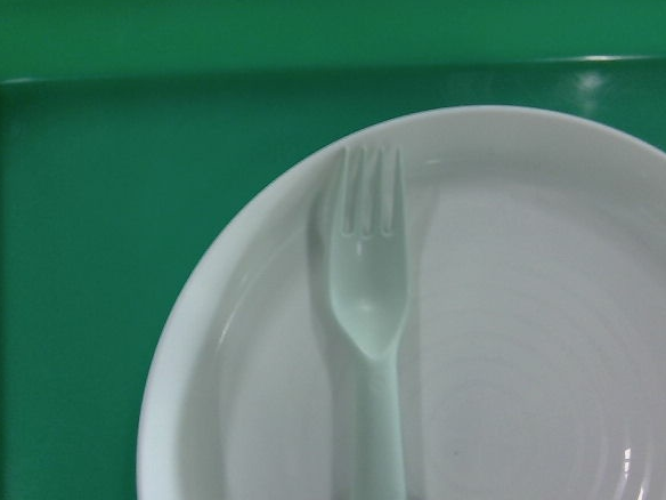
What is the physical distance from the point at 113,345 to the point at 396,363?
0.275 feet

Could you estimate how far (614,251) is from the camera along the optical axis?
15.8 cm

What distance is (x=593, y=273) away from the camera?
0.516ft

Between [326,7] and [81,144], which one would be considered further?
[81,144]

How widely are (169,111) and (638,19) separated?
14.0 cm

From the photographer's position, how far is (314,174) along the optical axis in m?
0.15

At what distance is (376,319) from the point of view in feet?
0.49

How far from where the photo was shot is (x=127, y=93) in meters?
0.16

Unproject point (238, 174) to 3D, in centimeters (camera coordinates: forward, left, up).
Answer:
(16.3, 2.9, 2.3)

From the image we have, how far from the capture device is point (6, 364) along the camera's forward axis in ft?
0.52

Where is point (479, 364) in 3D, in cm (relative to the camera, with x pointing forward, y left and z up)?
(15.4, -4.3, -3.4)

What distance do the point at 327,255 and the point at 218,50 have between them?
6.7 cm

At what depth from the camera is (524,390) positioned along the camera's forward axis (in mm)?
154

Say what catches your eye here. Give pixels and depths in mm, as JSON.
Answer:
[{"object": "pale translucent fork", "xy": [368, 312], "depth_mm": 151}, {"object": "white plate", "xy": [545, 357], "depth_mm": 155}]

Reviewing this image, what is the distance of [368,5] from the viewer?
142mm

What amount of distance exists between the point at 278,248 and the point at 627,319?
0.10 metres

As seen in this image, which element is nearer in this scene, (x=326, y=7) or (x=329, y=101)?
(x=326, y=7)
